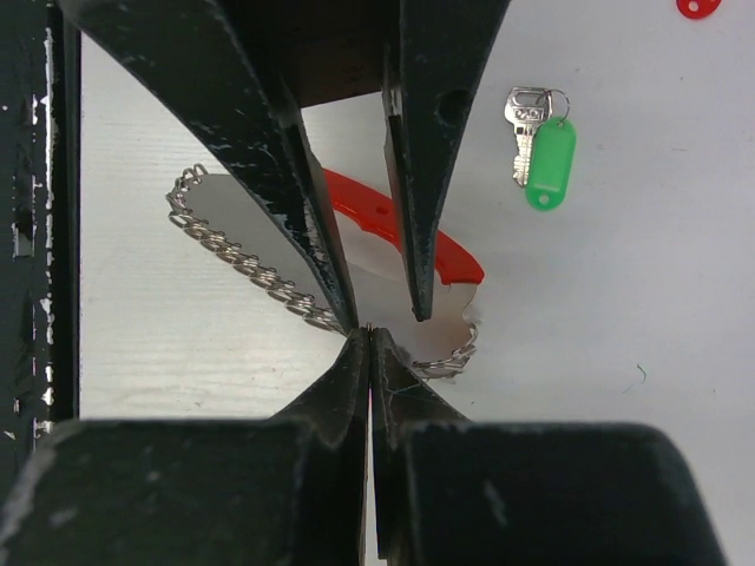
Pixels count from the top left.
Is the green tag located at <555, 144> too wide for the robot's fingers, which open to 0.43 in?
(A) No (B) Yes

(B)

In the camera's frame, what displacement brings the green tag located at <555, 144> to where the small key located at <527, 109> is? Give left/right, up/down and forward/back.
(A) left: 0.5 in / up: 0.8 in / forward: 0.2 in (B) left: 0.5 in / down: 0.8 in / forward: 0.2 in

(A)

